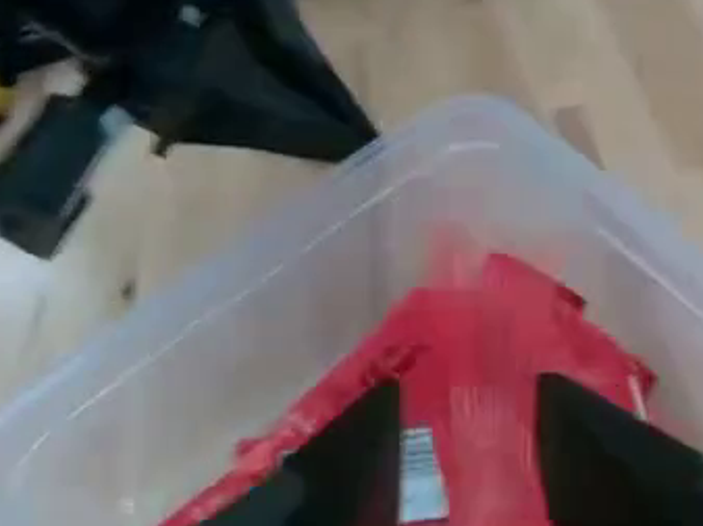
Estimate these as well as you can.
the red candy packet located at 466,389 offset from the jaw tips along pointing direction (cm) = 12.2
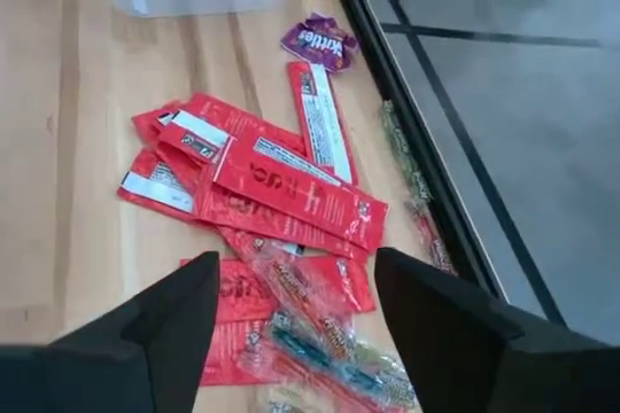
the black frame rail located at 418,149 offset from the jaw tips along pointing direction (cm) = 26.4
